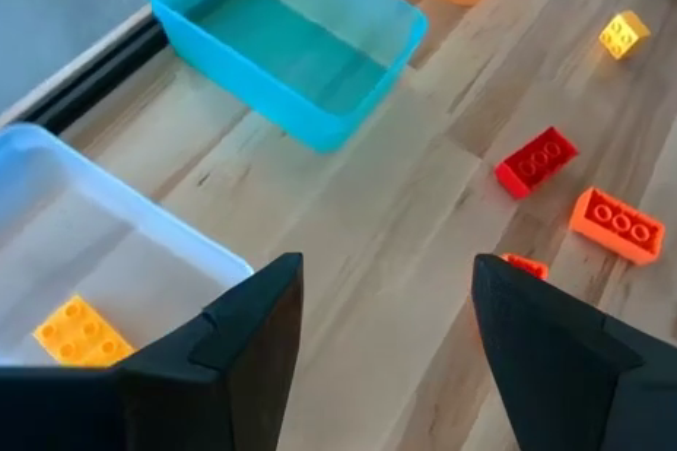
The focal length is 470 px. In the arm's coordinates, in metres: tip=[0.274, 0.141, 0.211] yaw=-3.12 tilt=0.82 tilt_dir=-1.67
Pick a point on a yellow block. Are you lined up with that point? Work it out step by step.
Yellow block: pixel (80, 330)
Going straight down, the gripper lands at: (326, 378)
Gap right in the picture ≈ -0.150 m
Gap up in the picture ≈ 0.022 m
Picture right, in the arm's axes = (cos(yaw), sin(yaw)) = (cos(-3.12), sin(-3.12)) = (-1.000, -0.022)
Picture up, in the arm's axes = (-sin(yaw), cos(yaw)) = (0.022, -1.000)
Move = gap right × picture right + gap up × picture up = -0.150 × (-1.000, -0.022) + 0.022 × (0.022, -1.000) = (0.150, -0.019) m
New position = tip + move = (0.274, 0.141) + (0.150, -0.019) = (0.424, 0.122) m
Length of the move = √(0.150² + (-0.019)²) = 0.151 m
Lined up (within 0.02 m)? 0.151 ≥ 0.02, so no
